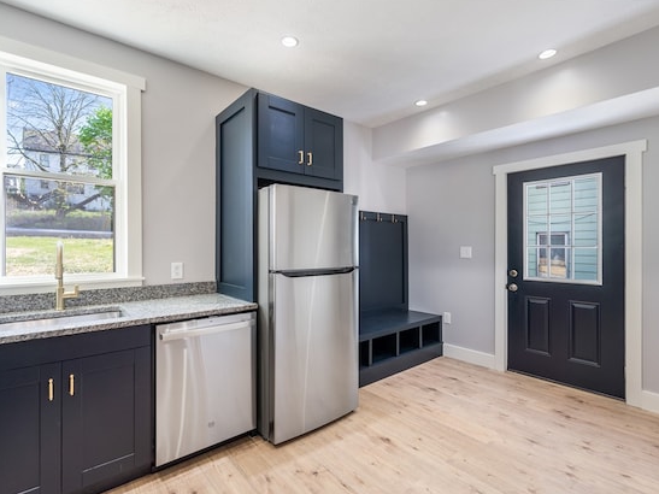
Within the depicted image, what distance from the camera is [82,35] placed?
2.17 m

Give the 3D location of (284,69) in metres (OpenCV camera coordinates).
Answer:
(-0.36, -1.44, 2.67)

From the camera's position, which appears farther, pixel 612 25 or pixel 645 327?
pixel 645 327

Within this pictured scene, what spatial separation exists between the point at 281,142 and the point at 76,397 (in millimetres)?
1942

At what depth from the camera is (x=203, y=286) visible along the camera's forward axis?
2.65 m

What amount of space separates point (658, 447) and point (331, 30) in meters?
3.47

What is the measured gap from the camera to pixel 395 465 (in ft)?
6.46

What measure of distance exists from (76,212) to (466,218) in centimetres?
368

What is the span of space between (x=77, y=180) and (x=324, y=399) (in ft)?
7.54

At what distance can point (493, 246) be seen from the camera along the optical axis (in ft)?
11.7

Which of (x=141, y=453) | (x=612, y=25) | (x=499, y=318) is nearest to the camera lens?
(x=141, y=453)

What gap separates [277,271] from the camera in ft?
7.01

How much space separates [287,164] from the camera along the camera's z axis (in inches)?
96.2

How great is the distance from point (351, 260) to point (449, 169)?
2153 mm

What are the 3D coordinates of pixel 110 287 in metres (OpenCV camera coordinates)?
(-1.51, 0.28, 2.22)

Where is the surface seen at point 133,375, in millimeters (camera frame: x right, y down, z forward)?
(-1076, 703, 1764)

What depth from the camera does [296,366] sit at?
2225mm

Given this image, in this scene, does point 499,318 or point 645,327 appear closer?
point 645,327

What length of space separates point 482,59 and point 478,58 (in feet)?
0.13

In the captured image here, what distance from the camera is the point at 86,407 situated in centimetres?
163

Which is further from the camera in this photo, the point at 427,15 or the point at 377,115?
the point at 377,115

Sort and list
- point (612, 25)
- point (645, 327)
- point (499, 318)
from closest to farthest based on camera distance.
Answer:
1. point (612, 25)
2. point (645, 327)
3. point (499, 318)

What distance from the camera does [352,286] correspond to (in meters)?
2.56
